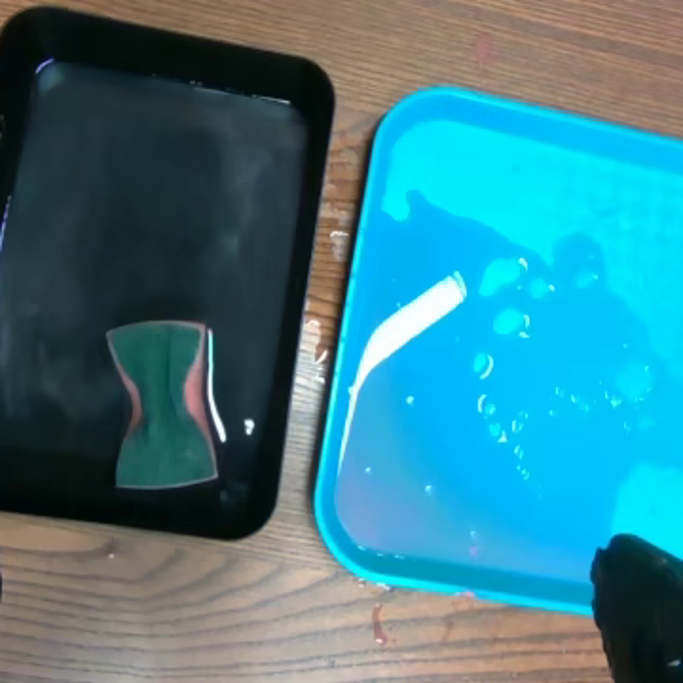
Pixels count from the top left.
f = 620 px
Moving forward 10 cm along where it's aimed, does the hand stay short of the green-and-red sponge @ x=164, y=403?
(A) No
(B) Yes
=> B
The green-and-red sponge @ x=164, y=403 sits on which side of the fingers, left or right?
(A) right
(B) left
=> B
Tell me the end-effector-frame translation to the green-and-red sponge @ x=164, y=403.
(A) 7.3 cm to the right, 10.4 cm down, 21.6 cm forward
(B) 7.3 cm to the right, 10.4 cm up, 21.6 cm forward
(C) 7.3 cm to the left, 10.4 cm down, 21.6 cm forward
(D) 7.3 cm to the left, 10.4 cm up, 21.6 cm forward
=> C
